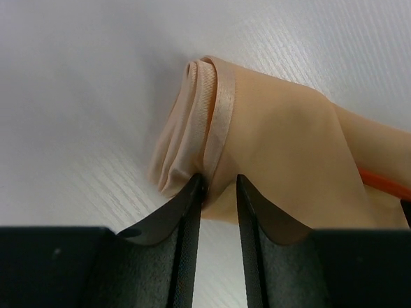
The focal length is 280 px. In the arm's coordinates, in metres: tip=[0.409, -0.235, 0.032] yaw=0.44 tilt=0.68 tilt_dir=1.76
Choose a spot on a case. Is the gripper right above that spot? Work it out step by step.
Case: at (280, 146)
Where the gripper would land: (218, 182)
Gap right in the image ≈ 0.037 m
Gap up in the image ≈ 0.018 m
Image right, in the arm's axes = (cos(yaw), sin(yaw)) = (cos(0.44), sin(0.44)) = (0.905, 0.426)
Image up, in the arm's axes = (-sin(yaw), cos(yaw)) = (-0.426, 0.905)
Move = gap right × image right + gap up × image up = 0.037 × (0.905, 0.426) + 0.018 × (-0.426, 0.905) = (0.026, 0.032) m
Goal = tip + move = (0.409, -0.235) + (0.026, 0.032) = (0.435, -0.203) m
Distance to move = √(0.026² + 0.032²) = 0.041 m
Lined up (within 0.02 m)? 0.041 ≥ 0.02, so no
